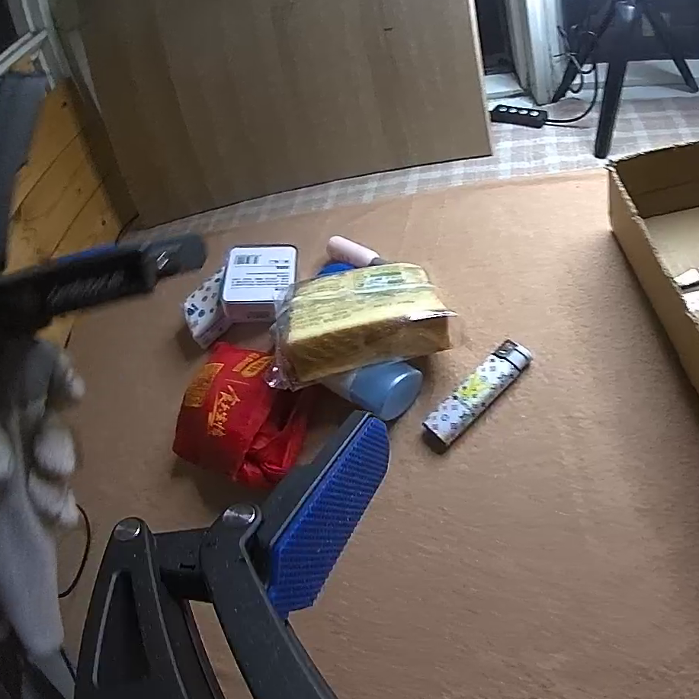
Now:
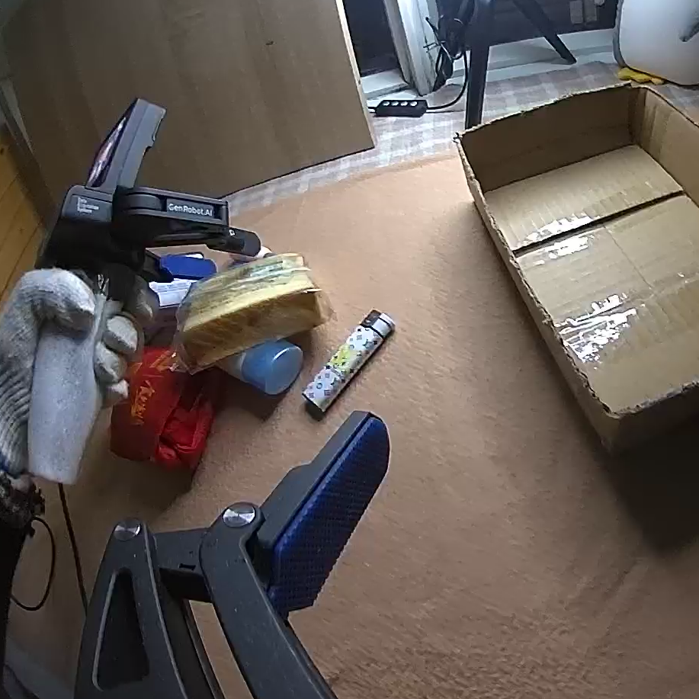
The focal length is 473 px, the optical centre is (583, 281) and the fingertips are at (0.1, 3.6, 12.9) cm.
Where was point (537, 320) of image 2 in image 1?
[692, 369]
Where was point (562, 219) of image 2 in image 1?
out of view
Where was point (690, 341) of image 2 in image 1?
out of view
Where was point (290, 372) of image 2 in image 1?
[406, 397]
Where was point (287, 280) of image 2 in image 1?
[414, 297]
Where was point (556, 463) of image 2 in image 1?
out of view
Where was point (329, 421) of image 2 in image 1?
[454, 456]
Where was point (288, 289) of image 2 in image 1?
[416, 309]
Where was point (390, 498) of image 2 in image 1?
[527, 546]
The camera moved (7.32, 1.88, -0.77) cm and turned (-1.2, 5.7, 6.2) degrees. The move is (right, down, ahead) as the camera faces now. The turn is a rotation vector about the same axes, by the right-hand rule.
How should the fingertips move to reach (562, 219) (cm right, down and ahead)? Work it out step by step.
In image 1: out of view, so can't triangulate
Depth by eye ≈ 36.3 cm
Right of the camera = (x - centre x) × depth / focal length = (562 - 583) × 36.3 / 473 = -1.6 cm
Down from the camera = (y - centre y) × depth / focal length = (219 - 281) × 36.3 / 473 = -4.8 cm
Offset = (right, down, depth) - fingertips = (-1.6, -4.8, 36.3) - (0.1, 3.6, 12.9) = (-1.7, -8.4, 23.4) cm
If I closed now, would that point be between the fingertips? no
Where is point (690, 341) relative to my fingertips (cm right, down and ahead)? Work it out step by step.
In image 1: out of view, so can't triangulate
Depth by eye ≈ 29.0 cm
Right of the camera = (x - centre x) × depth / focal length = (690 - 583) × 29.0 / 473 = 6.6 cm
Down from the camera = (y - centre y) × depth / focal length = (341 - 281) × 29.0 / 473 = 3.7 cm
Offset = (right, down, depth) - fingertips = (6.6, 3.7, 29.0) - (0.1, 3.6, 12.9) = (6.5, 0.1, 16.1) cm
If I closed now, would that point be between the fingertips? no
